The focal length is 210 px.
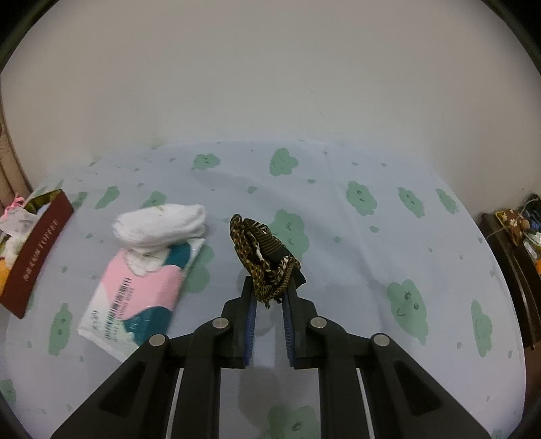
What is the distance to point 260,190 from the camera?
270 mm

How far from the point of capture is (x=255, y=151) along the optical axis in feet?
1.11

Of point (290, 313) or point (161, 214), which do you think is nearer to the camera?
point (290, 313)

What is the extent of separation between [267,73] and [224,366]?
374 mm

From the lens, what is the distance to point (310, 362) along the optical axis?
64 millimetres

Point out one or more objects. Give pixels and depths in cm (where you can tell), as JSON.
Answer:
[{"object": "gold tin", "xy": [37, 250]}, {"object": "patterned cloth", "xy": [262, 255], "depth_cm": 11.4}]

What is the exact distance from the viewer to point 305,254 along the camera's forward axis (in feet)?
0.66

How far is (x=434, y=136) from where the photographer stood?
0.997 ft

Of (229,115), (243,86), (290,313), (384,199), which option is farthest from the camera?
(229,115)

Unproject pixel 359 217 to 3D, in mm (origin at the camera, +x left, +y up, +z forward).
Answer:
(-110, 14, 237)

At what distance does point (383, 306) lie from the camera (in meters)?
0.15

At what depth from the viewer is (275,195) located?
0.860 feet

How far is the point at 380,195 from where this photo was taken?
0.27 m

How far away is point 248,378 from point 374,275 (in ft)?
0.47

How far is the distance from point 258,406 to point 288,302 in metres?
0.09

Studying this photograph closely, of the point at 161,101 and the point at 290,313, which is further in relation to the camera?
the point at 161,101

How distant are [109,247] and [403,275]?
33.6 centimetres

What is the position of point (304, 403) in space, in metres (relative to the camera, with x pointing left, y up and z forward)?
(-0.024, -0.121, 0.106)
